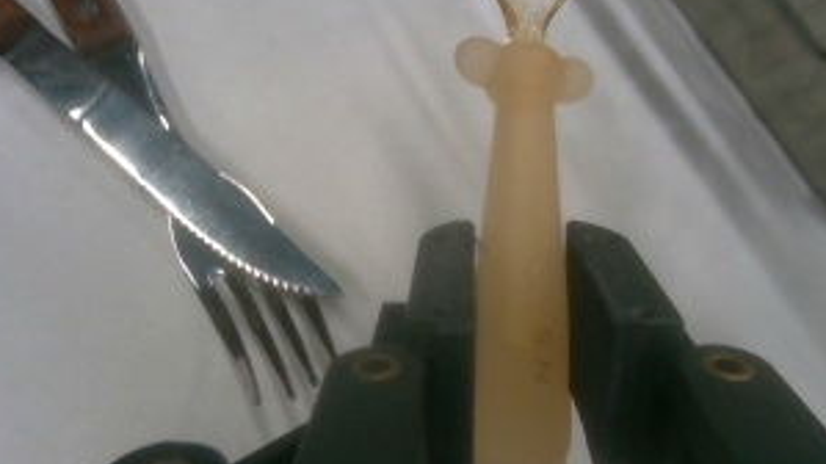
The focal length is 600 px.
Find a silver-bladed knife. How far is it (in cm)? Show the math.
Position in the image: (197, 194)
Edge pixels: (80, 130), (116, 88)
Size in the image = √((116 − 80)² + (130 − 88)²) = 55 px
Real size ≈ 1.4 cm
Depth = focal length × real size ÷ size in the image = 600 × 1.4 ÷ 55 = 15.3 cm
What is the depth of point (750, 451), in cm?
5.4
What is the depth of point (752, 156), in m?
0.163
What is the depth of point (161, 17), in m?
0.164
